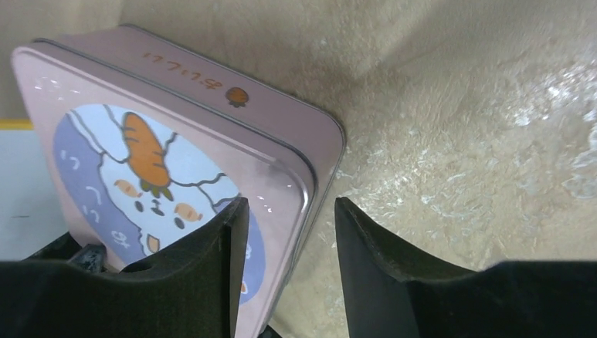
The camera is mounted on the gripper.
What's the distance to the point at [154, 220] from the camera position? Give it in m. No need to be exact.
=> 0.21 metres
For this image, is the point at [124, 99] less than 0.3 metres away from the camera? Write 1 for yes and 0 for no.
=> 1
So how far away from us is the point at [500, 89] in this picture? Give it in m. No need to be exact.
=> 0.16 metres
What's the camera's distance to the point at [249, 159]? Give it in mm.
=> 157 millimetres
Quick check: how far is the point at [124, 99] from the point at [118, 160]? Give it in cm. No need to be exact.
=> 5 centimetres
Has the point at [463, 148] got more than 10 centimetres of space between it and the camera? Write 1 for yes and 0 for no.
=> 1
